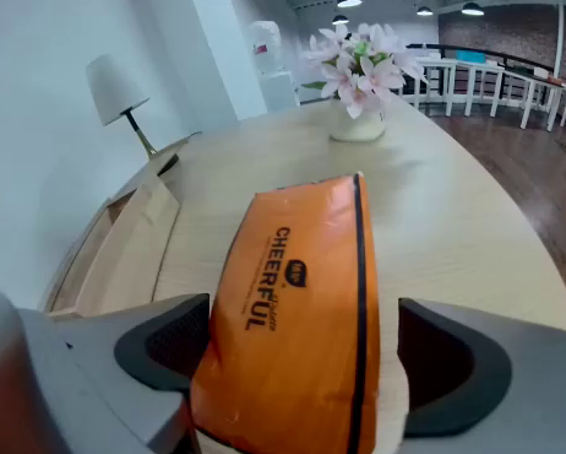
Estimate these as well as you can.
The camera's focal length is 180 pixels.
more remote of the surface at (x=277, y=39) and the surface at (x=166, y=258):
surface at (x=277, y=39)
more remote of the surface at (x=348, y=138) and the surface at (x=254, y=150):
surface at (x=254, y=150)
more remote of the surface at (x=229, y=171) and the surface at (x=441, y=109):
surface at (x=441, y=109)
